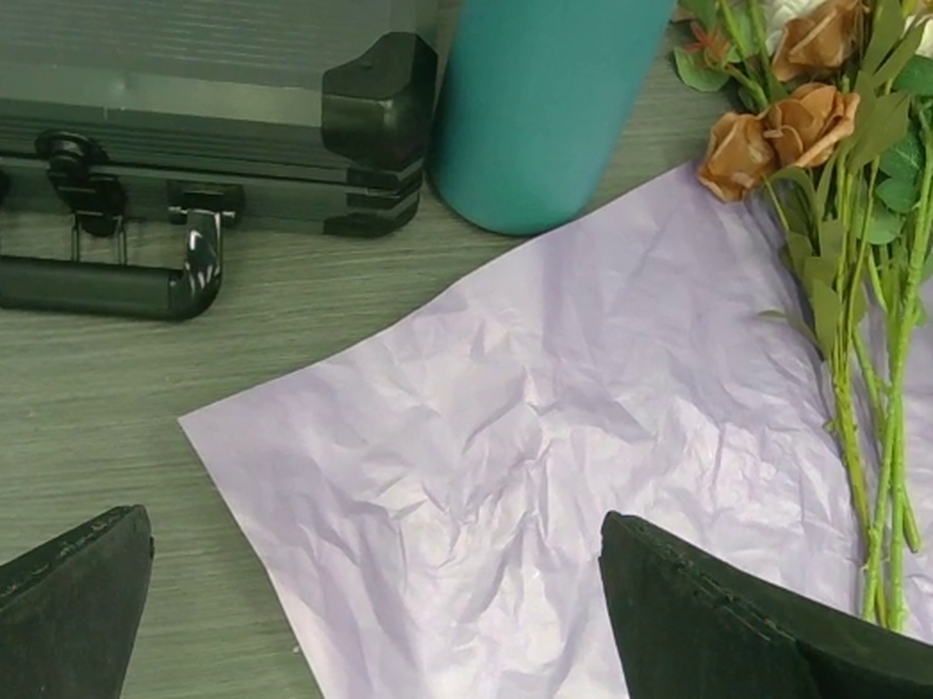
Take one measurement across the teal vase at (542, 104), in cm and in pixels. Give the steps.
True span ≈ 8.8 cm
Opposite edges: (447, 77), (622, 127)
Apparent span = √((622 − 447)² + (127 − 77)²) = 182 px
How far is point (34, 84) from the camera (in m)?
0.332
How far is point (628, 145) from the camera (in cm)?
46.4
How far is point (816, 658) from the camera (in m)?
0.077
